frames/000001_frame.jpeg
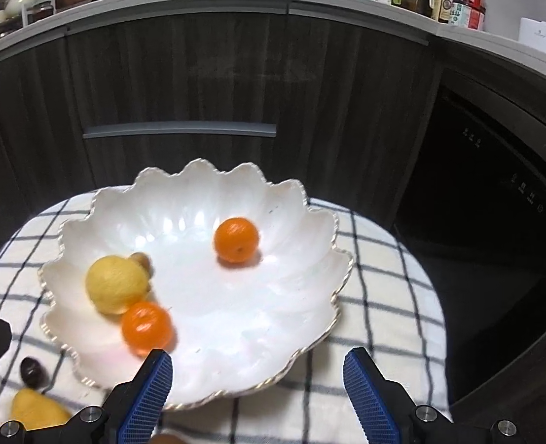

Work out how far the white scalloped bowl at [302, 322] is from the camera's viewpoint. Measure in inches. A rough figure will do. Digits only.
10

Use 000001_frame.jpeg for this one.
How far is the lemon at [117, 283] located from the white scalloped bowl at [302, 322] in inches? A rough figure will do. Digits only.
6

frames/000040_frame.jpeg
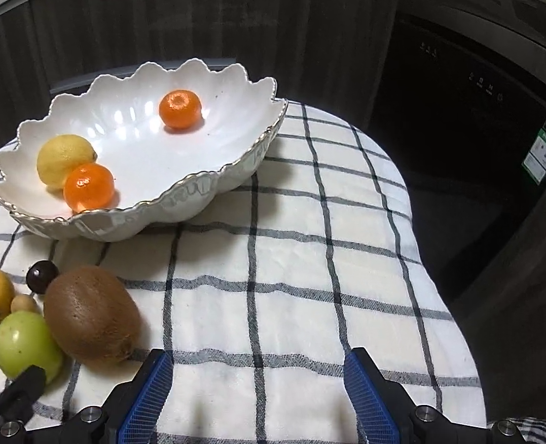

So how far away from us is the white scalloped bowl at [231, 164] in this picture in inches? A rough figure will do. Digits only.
8

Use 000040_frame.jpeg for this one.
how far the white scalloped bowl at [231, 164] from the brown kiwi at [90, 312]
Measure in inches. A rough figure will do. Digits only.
5

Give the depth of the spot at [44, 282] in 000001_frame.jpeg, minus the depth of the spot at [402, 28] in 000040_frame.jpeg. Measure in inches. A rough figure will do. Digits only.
-16

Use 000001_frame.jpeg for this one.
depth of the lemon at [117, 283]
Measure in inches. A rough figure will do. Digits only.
9

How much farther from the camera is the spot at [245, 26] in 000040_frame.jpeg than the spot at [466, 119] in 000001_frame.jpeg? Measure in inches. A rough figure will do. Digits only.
6

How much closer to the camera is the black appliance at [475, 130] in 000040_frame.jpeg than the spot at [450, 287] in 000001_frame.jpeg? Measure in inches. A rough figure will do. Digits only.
7

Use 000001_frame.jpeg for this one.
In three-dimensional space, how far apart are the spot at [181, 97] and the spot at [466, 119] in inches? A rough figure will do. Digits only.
27

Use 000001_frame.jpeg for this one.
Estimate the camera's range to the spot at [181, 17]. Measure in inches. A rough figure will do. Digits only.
24

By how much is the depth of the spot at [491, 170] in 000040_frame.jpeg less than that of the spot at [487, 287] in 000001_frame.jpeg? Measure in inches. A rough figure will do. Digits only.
3

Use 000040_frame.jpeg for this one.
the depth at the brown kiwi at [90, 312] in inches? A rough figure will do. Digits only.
5

